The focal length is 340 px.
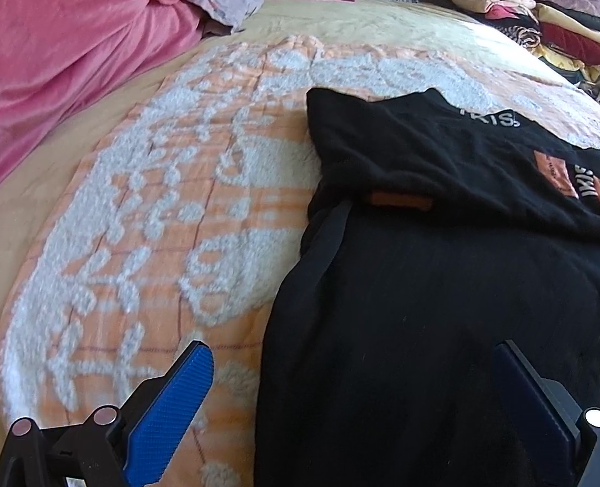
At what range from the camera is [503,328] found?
15.9cm

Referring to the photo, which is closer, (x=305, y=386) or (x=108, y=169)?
(x=305, y=386)

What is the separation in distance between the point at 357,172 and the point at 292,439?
169 mm

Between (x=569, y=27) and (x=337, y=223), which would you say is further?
(x=569, y=27)

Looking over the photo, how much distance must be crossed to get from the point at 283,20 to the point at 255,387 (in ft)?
3.09

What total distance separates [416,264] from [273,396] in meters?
0.11

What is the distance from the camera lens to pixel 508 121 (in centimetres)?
33.7

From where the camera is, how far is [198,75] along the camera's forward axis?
44.3 centimetres

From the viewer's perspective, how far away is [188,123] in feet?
1.08

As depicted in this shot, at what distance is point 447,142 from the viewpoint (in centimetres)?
28.2

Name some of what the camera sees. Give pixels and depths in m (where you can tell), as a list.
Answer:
- pink blanket (17, 82)
- bed (139, 243): 0.221 m
- black sweatshirt (460, 342): 0.153 m
- orange-and-white patterned bedspread (155, 208): 0.245 m

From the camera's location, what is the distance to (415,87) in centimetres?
42.8

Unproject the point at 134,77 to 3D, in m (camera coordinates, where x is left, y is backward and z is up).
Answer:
(0.300, -0.499, 0.287)

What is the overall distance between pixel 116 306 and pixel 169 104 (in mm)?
284

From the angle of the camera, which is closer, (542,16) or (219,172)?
(219,172)

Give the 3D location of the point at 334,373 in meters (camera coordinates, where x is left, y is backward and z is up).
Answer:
(-0.014, -0.137, -0.055)

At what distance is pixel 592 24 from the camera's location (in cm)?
104.4

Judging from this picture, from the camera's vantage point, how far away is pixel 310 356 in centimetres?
14.2
